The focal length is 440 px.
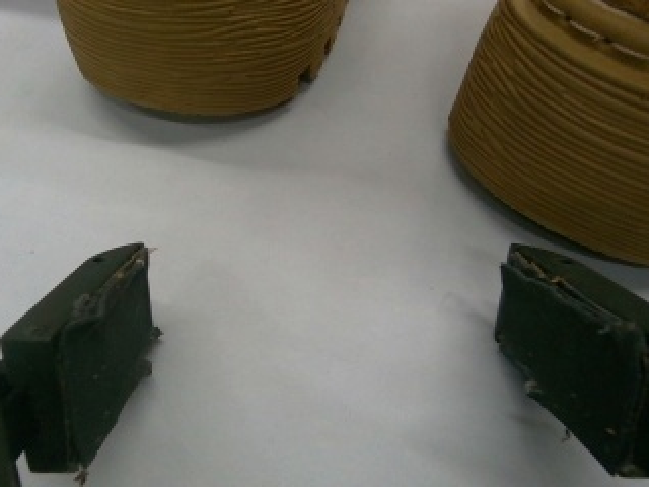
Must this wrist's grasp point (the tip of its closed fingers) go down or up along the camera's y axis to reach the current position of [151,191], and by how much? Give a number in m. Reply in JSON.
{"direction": "up", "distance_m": 0.021}

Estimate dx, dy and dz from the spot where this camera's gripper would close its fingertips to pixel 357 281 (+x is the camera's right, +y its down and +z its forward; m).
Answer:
(0.010, 0.003, 0.001)

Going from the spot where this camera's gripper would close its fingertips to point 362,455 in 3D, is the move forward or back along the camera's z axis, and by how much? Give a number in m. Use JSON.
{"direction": "back", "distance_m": 0.022}

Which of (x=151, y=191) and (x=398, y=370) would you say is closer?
(x=398, y=370)

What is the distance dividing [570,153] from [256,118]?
0.292 ft

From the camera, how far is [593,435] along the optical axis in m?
0.070

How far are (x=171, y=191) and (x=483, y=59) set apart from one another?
9.1 centimetres

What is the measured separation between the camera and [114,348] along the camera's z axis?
0.228 ft

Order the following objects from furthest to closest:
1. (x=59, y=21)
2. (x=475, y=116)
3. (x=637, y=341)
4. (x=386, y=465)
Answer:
(x=59, y=21) → (x=475, y=116) → (x=386, y=465) → (x=637, y=341)

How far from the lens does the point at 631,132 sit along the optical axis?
0.095 meters

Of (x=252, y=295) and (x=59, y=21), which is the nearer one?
(x=252, y=295)

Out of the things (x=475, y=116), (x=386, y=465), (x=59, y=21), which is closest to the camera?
(x=386, y=465)

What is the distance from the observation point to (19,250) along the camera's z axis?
0.359 ft

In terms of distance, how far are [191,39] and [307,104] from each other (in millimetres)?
47

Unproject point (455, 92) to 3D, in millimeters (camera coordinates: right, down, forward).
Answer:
(45, -52, 157)

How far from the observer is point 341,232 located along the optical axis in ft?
0.397

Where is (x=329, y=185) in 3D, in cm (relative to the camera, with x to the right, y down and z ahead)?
(0.1, -1.7, 13.0)

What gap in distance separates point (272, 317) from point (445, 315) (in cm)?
4.2

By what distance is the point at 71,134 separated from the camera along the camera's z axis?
0.133m

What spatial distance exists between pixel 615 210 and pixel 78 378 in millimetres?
114

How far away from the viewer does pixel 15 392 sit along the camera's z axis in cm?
5.5

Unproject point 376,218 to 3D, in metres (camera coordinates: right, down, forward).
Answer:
(0.014, -0.007, 0.125)

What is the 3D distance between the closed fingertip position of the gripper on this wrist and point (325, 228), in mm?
14

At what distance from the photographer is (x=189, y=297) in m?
0.107

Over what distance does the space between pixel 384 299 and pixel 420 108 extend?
0.073 m

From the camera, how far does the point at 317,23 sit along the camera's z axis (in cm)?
13.2

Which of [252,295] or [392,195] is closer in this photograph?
[252,295]
